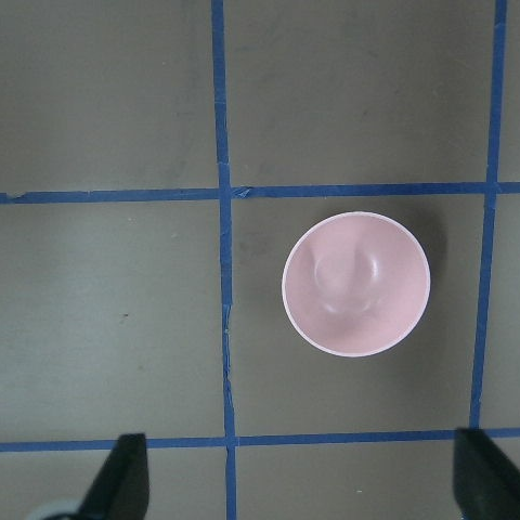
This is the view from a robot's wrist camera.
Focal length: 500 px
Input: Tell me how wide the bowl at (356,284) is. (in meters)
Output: 0.119
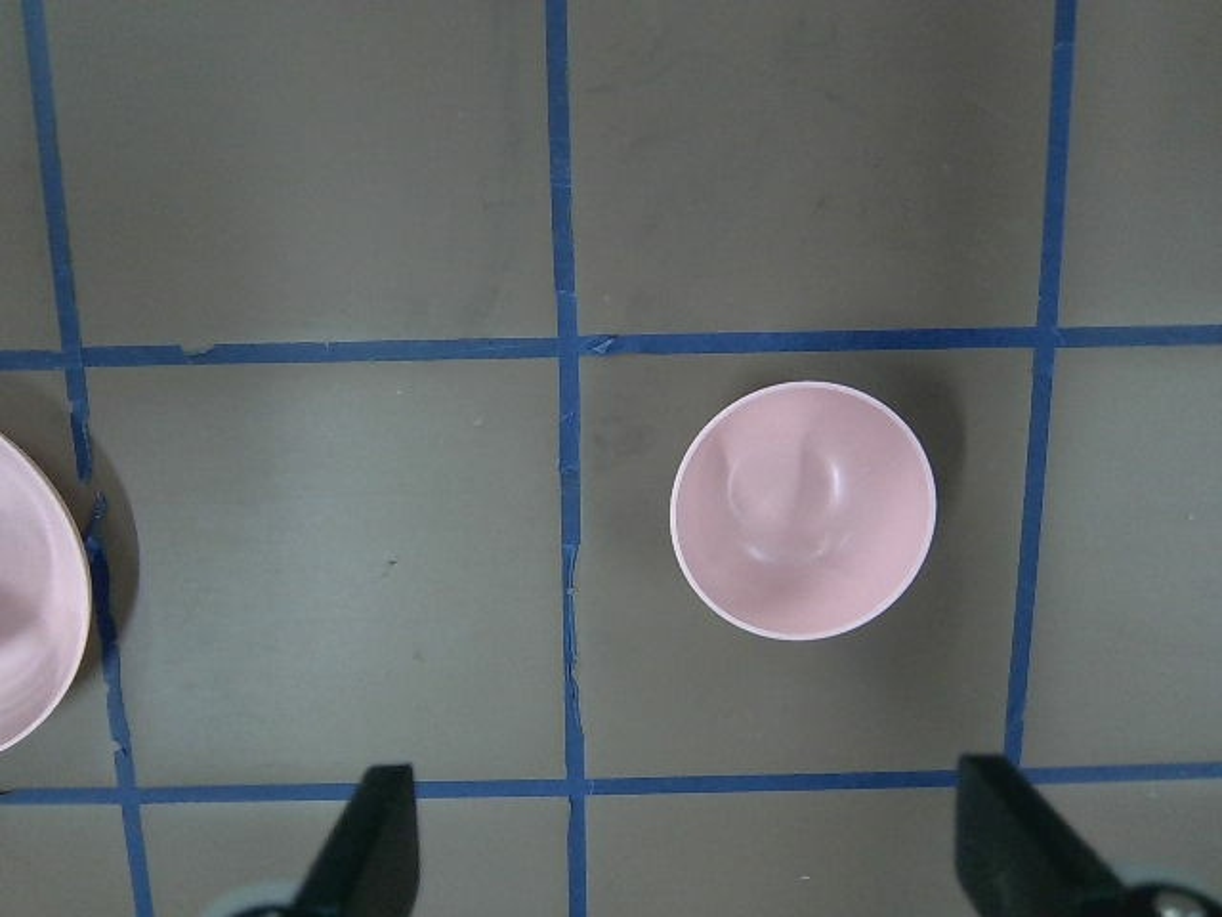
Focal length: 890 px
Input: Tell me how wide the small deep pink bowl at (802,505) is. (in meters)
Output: 0.118
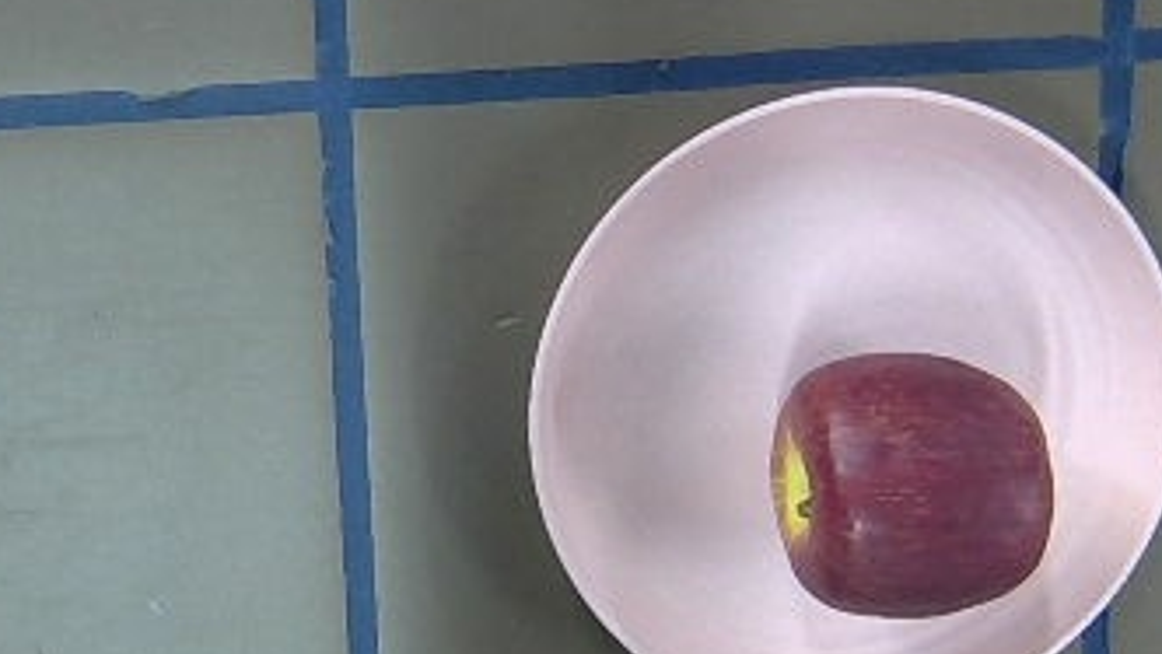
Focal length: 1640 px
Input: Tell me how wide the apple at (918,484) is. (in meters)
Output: 0.074
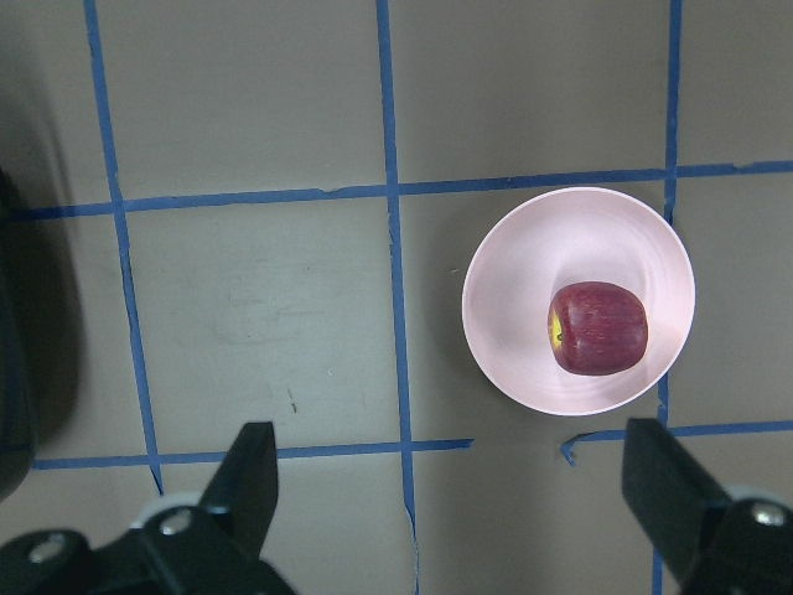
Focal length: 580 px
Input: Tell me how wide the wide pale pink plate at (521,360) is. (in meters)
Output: 0.197
